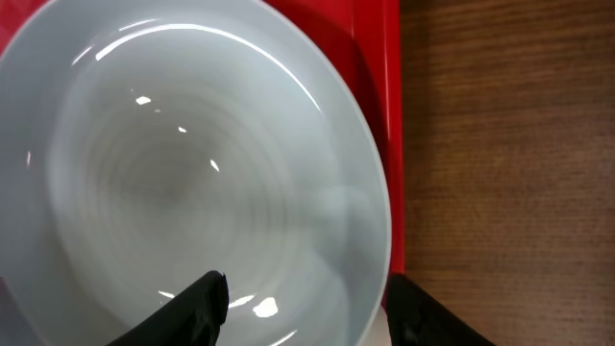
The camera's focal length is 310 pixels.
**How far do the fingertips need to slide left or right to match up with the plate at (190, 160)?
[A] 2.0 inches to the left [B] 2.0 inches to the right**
[A]

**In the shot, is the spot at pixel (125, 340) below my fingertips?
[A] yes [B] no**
[A]

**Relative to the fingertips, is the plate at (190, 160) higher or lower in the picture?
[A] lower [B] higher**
[B]

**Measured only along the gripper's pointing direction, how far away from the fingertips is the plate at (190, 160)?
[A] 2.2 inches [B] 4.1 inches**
[A]

